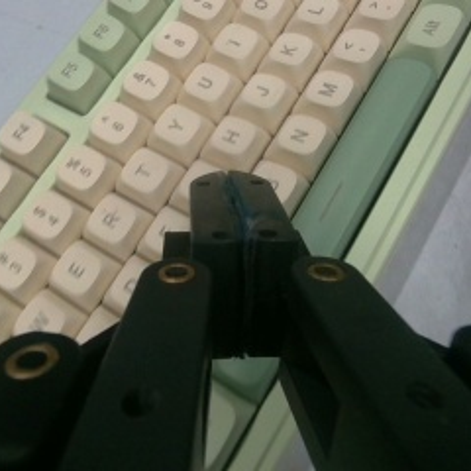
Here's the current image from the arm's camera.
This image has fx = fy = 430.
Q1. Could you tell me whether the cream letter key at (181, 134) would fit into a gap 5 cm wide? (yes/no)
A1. yes

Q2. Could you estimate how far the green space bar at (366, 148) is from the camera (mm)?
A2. 141 mm

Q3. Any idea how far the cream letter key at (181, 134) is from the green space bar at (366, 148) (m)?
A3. 0.064 m

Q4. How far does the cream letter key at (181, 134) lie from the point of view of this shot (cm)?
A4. 15.5 cm

